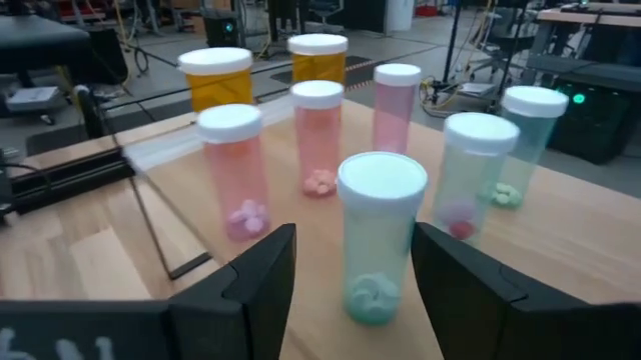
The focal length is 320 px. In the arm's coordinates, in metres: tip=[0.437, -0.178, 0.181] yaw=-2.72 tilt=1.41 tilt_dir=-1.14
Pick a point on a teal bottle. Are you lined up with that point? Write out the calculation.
Teal bottle: at (379, 237)
Where the gripper would land if lowered straight down: (356, 236)
Offset right in the image ≈ 0.007 m
Offset up in the image ≈ -0.007 m
Image right, in the arm's axes = (cos(yaw), sin(yaw)) = (cos(-2.72), sin(-2.72)) = (-0.912, -0.409)
Image up, in the arm's axes = (-sin(yaw), cos(yaw)) = (0.409, -0.912)
Move = offset right · image right + offset up · image up = 0.007 · (-0.912, -0.409) + (-0.007) · (0.409, -0.912) = (-0.009, 0.004) m
Goal = tip + move = (0.437, -0.178) + (-0.009, 0.004) = (0.428, -0.174) m
Distance to move = √((-0.009)² + 0.004²) = 0.010 m
Lined up (within 0.02 m)? 0.010 < 0.02, so yes
